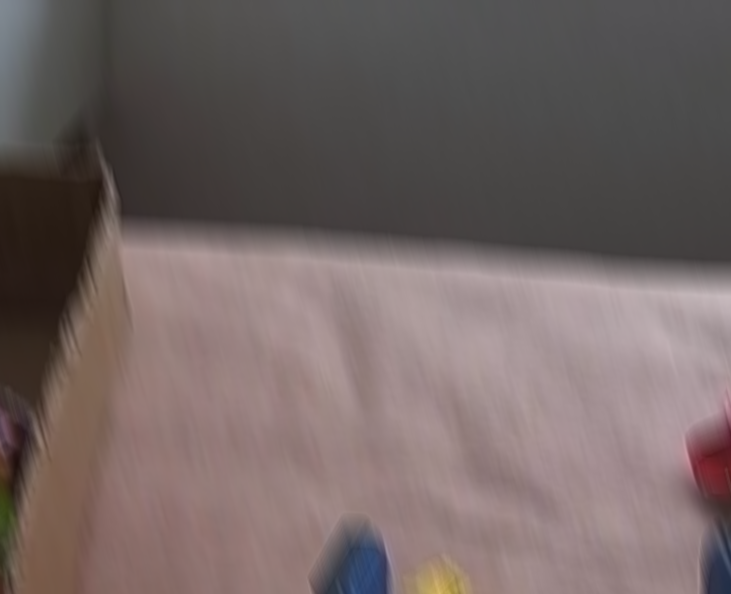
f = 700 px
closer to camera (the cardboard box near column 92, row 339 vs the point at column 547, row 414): cardboard box near column 92, row 339
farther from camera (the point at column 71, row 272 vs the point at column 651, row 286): point at column 651, row 286
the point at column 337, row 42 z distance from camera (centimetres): 65
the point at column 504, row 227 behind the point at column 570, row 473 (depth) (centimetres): 55
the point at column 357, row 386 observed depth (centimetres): 24
